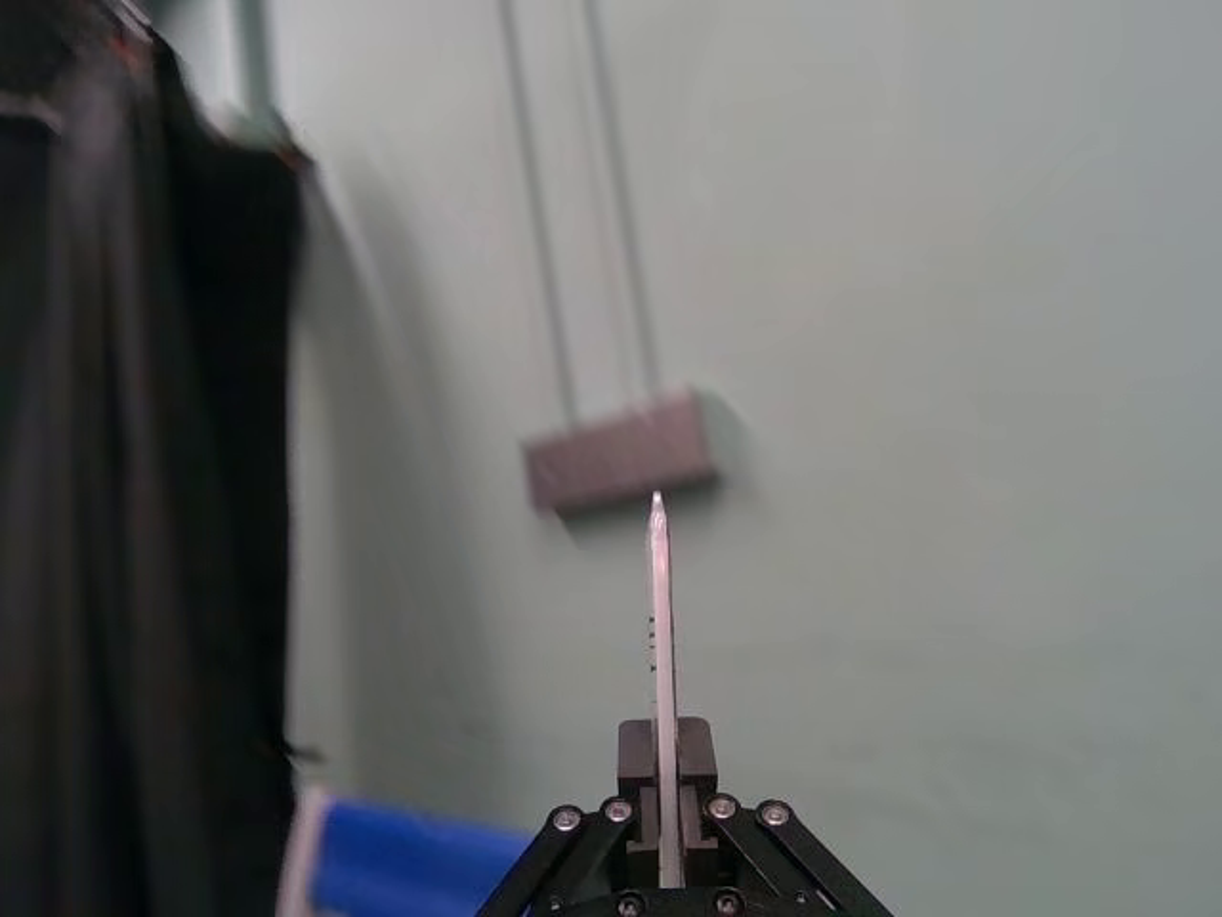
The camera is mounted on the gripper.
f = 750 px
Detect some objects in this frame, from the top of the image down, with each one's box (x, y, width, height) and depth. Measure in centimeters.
1. dark curtain: [0, 36, 300, 881], 92.3 cm
2. brown electrical box: [525, 392, 193, 122], 77.0 cm
3. blue object: [313, 800, 218, 117], 49.8 cm

